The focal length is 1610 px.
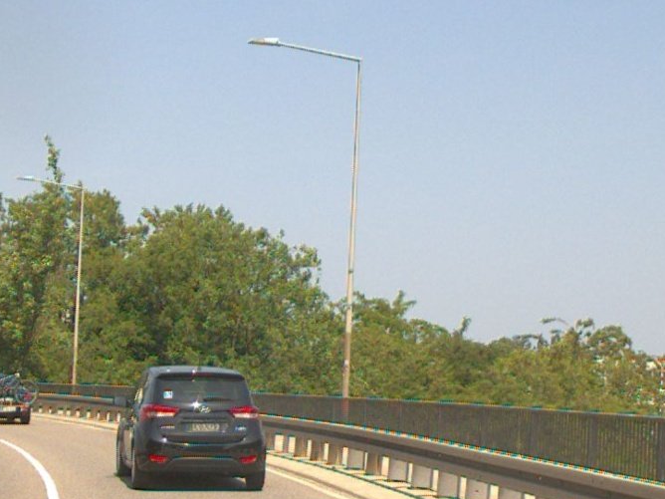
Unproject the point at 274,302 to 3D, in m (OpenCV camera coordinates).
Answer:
(-2.39, 2.04, 65.80)

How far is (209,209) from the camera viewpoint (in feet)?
247

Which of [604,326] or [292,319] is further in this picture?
[604,326]

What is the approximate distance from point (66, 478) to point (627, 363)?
52.6 metres

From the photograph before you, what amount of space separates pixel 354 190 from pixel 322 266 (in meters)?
31.3

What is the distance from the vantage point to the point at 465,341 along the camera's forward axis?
249ft

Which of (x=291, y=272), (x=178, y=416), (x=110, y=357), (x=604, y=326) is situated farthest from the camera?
(x=604, y=326)

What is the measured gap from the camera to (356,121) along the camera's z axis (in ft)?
122

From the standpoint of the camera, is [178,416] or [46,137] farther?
[46,137]

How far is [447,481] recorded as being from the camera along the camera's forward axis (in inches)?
751

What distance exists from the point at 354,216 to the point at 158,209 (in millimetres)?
39337

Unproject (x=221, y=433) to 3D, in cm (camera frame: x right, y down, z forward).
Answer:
(-141, 223, 2025)

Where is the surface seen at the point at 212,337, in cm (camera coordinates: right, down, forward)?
(-483, 337, 6456)

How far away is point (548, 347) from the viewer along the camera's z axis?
73.2 m

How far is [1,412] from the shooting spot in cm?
4520

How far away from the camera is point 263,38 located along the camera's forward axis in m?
36.6

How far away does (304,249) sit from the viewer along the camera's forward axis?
226 ft

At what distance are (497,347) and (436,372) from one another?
3.55 m

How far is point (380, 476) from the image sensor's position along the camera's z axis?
22410 millimetres

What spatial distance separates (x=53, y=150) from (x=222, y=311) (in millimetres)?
12457

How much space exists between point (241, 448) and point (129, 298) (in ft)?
165

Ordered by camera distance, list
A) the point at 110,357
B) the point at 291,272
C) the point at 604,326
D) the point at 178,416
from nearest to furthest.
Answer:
the point at 178,416
the point at 110,357
the point at 291,272
the point at 604,326
